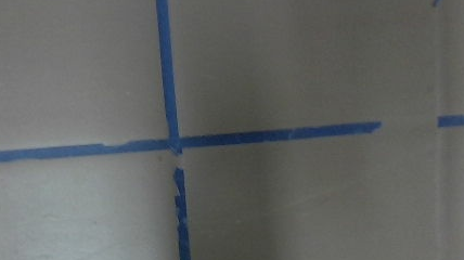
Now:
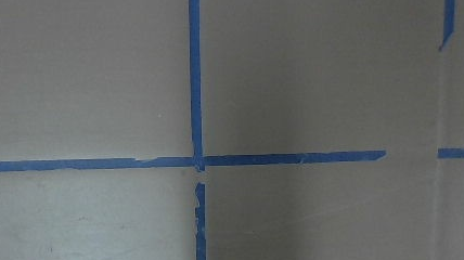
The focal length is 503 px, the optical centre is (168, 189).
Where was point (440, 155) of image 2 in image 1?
[440, 124]
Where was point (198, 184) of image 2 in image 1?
[177, 170]
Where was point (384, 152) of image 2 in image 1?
[379, 123]
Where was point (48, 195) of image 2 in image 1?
[8, 191]
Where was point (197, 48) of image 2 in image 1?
[167, 17]
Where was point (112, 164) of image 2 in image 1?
[78, 152]
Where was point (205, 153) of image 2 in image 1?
[182, 133]
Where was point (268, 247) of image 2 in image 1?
[258, 236]
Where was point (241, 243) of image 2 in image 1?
[227, 233]
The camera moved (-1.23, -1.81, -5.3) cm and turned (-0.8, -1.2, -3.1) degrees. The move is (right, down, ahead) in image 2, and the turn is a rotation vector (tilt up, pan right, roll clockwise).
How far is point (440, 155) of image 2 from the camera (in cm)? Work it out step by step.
Same point in image 1: (440, 124)
Lens distortion: small
Without the rotation = (440, 124) rotated by (0.8, 1.2, 3.1) degrees = (458, 131)
Shift in y = 131 - 155 = -24 px
Pixels from centre = 131 - 189 = -58 px
Depth = (focal length · move down - pixels from centre · move ahead) / shift = (503 · (-1.81) - (-58) · (-5.3)) / (-24) = (-910.43 - 307.4) / (-24) = -1217.83 / (-24) = 50.7 cm
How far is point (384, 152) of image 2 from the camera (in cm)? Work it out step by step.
Same point in image 1: (379, 123)
Lens distortion: small
Without the rotation = (379, 123) rotated by (0.8, 1.2, 3.1) degrees = (395, 127)
Shift in y = 127 - 152 = -25 px
Pixels from centre = 127 - 189 = -62 px
Depth = (focal length · move down - pixels from centre · move ahead) / shift = (503 · (-1.81) - (-62) · (-5.3)) / (-25) = (-910.43 - 328.6) / (-25) = -1239.03 / (-25) = 49.6 cm
